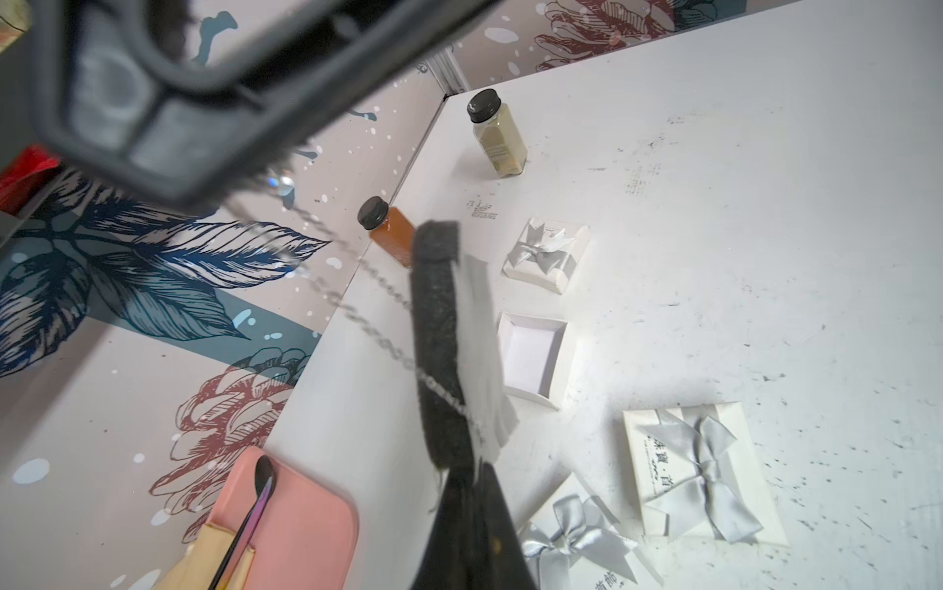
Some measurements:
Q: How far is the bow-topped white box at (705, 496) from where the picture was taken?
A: 20.1 centimetres
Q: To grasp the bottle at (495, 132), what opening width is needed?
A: 5.2 centimetres
